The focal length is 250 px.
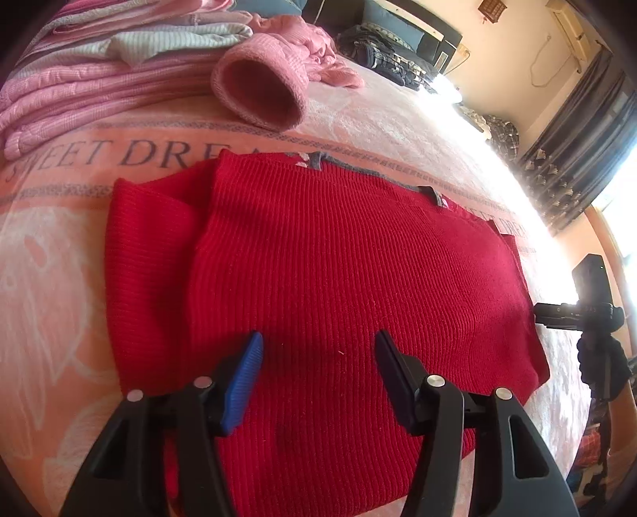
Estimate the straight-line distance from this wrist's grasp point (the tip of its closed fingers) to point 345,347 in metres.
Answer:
0.018

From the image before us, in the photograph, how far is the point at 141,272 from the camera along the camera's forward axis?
0.379ft

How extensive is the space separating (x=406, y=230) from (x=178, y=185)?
192 mm

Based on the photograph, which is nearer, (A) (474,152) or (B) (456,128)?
(A) (474,152)

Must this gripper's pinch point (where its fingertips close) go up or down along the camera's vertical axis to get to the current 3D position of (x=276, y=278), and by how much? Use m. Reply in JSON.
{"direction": "up", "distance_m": 0.030}

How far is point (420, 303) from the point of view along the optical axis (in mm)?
165

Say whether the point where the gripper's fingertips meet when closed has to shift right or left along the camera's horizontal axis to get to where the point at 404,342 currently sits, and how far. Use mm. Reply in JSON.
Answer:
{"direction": "right", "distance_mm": 56}

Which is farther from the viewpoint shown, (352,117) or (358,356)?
(352,117)

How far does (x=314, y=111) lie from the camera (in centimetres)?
30.4

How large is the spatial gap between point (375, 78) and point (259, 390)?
932mm

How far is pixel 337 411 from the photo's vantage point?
0.380 feet

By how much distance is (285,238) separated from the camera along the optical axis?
6.21 inches

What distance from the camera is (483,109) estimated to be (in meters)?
1.459

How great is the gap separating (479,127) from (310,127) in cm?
183.4

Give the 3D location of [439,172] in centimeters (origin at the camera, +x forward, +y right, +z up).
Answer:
(36.2, 21.2, 17.0)

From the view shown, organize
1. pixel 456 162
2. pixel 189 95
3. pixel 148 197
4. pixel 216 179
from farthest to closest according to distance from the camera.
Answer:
1. pixel 456 162
2. pixel 189 95
3. pixel 216 179
4. pixel 148 197

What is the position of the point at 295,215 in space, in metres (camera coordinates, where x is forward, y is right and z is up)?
(0.171, -0.016, 0.039)

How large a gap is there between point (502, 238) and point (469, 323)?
226 mm

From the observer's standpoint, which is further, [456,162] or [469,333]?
[456,162]

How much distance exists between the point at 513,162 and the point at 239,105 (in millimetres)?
2737

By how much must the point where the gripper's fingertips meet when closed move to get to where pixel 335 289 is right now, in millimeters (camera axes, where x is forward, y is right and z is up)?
(19, 11, 23)

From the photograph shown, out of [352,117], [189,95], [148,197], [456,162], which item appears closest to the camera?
[148,197]

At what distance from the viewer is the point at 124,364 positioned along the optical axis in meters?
0.090

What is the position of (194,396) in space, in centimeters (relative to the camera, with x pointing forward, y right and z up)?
(6.5, -4.1, -4.2)

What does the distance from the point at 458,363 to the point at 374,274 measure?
9.7 centimetres

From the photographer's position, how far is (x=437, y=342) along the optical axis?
0.502 feet

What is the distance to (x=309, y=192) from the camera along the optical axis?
0.191 metres
